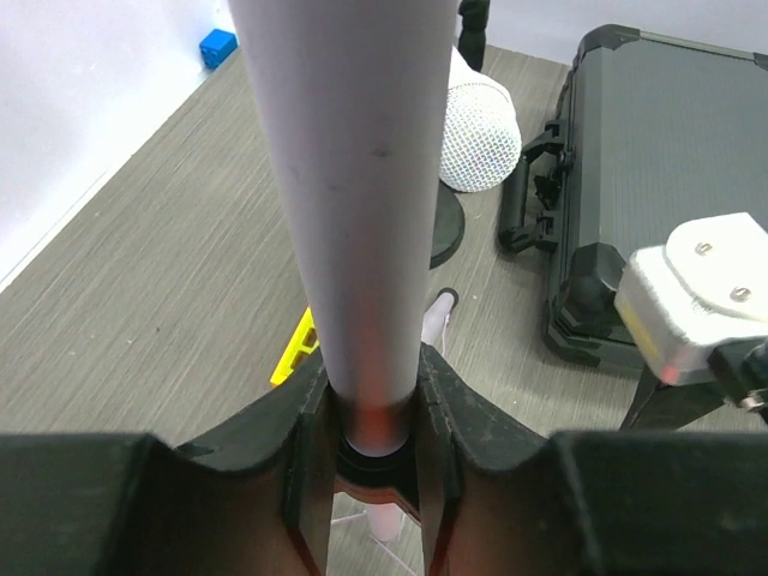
How much do the fingers need to go left or right to get in line with the white microphone (m)?
Right 0.05m
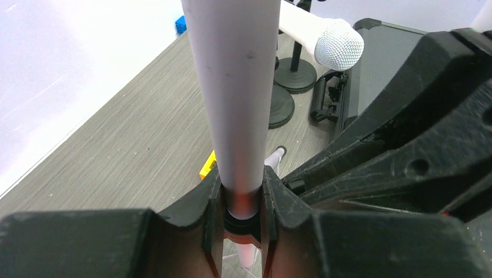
How much do the fingers need to go left or right to get in line with the white microphone (m)?
Right 0.09m
